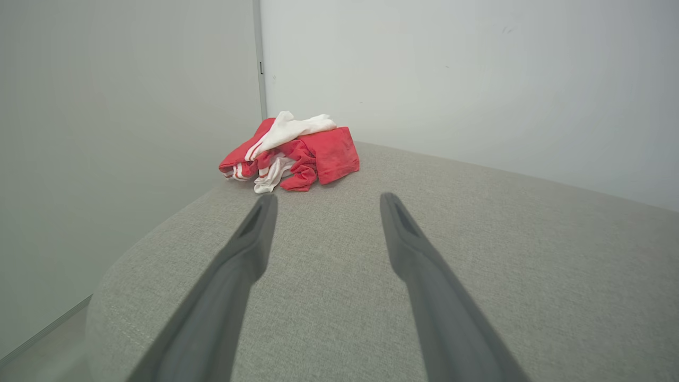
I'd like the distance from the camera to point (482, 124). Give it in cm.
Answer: 66.0 centimetres.
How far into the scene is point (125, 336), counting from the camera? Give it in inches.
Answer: 8.9 inches.
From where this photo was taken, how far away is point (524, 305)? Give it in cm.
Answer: 22.9 centimetres.
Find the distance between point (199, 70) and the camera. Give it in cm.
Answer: 63.2 centimetres.
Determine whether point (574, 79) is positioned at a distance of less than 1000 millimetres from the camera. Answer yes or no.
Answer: Yes.
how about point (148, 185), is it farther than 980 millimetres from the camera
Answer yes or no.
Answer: No.
